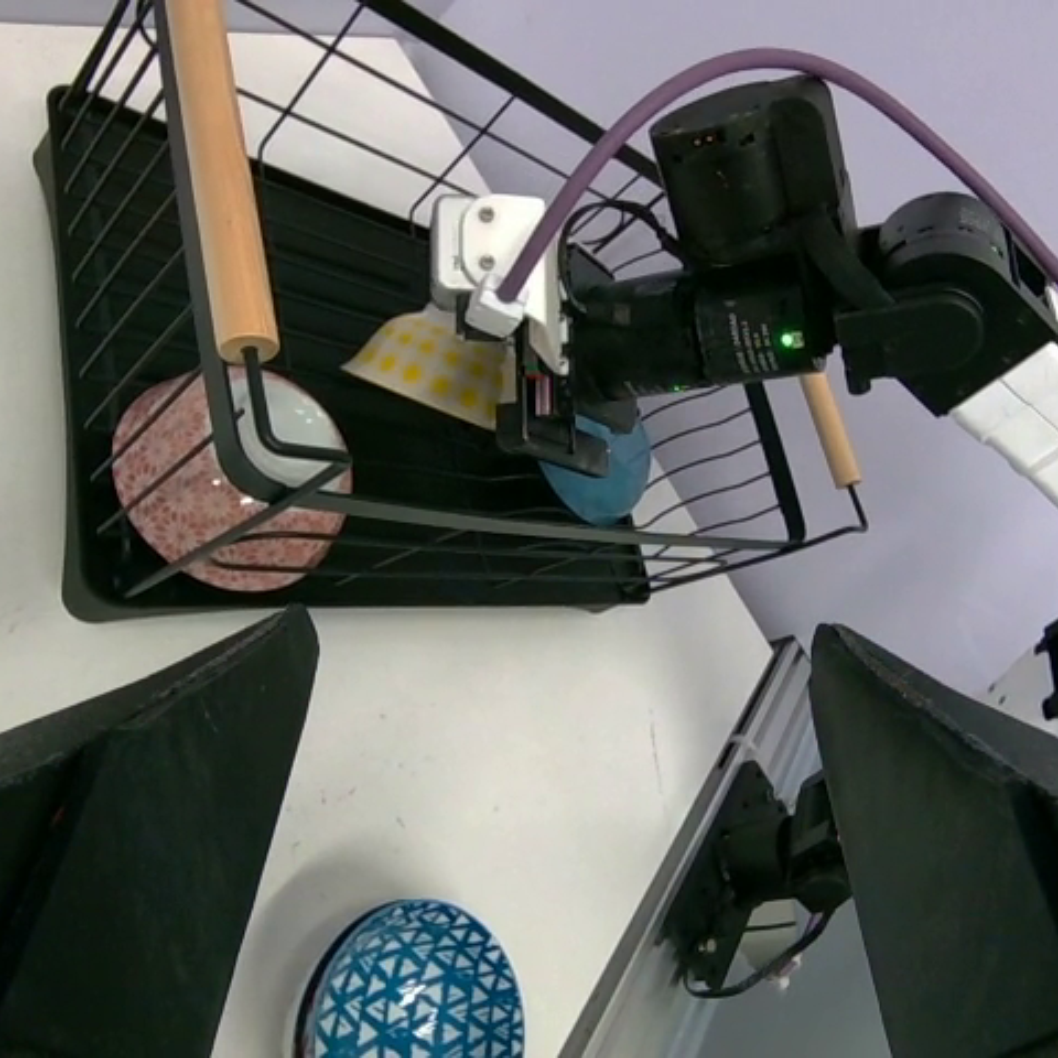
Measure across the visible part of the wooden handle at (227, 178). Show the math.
Real size ≈ 1.8 cm
Endpoints: (193, 184), (249, 175)
Size in pixels = √((249 - 193)² + (184 - 175)²) = 57 px
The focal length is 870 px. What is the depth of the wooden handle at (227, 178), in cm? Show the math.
Depth = focal length × real size / size in pixels = 870 × 1.8 / 57 = 27.5 cm
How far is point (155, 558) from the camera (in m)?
0.396
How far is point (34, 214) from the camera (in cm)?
47.1
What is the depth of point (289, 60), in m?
0.663
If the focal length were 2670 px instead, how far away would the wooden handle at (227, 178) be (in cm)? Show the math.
Depth = focal length × real size / size in pixels = 2670 × 1.8 / 57 = 84.3 cm
